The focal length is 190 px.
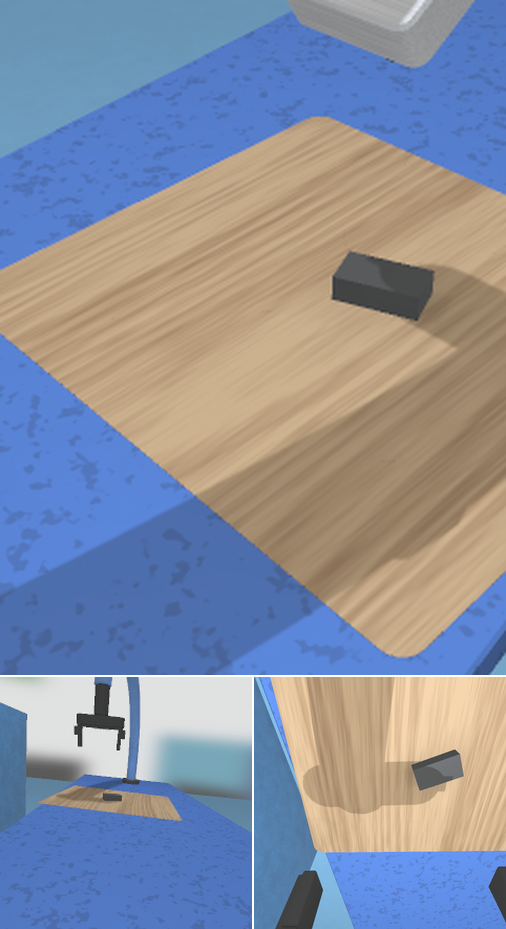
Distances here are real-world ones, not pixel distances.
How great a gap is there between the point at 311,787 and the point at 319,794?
14 millimetres

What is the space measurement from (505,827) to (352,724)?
264 mm

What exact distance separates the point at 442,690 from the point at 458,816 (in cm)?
16.4

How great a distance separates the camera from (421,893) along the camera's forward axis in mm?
374

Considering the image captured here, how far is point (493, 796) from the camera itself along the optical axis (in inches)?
10.00

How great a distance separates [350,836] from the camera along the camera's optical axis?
11.55 inches

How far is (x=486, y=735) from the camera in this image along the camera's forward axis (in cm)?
21.2

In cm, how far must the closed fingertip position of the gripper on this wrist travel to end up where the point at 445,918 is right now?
40.0

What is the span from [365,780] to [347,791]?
0.096 feet

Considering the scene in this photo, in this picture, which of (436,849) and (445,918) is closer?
(436,849)

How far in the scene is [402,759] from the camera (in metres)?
0.228

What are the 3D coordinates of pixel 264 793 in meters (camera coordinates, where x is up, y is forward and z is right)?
(0.035, 0.705, -0.412)

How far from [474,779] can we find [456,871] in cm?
18.1

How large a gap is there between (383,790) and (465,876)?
0.236 meters

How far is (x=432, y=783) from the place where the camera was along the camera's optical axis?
0.225 meters

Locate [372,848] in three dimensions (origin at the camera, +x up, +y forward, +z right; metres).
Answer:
(-0.073, 0.307, -0.011)

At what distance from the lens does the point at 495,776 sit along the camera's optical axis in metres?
0.238

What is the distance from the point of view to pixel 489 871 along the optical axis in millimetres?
338

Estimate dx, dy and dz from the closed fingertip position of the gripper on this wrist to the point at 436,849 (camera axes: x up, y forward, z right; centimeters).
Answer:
(-3.1, 19.5, 7.6)

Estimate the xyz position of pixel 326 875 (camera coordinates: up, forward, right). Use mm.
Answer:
(-489, 1306, -362)

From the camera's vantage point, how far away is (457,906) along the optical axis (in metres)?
0.398
